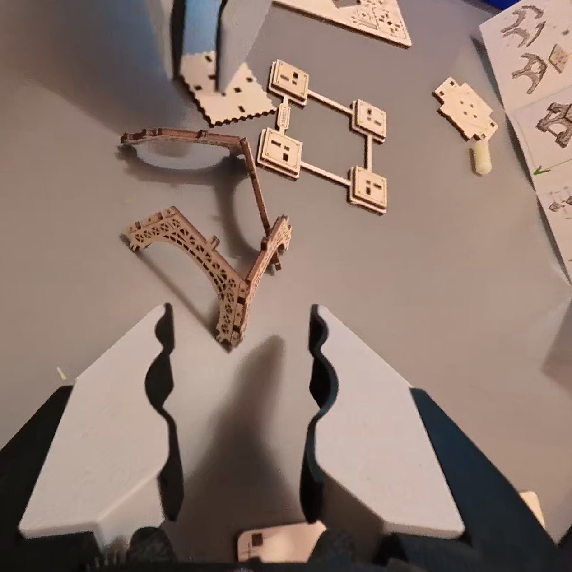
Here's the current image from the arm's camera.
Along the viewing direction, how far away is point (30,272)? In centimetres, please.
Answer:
13 centimetres.
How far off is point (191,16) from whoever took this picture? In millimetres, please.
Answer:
239 millimetres.
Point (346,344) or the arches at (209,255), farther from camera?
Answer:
The arches at (209,255).
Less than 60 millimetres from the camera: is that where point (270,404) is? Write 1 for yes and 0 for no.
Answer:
0
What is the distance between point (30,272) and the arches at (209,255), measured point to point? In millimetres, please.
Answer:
70 millimetres.
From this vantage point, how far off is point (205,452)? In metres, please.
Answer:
0.13 metres.
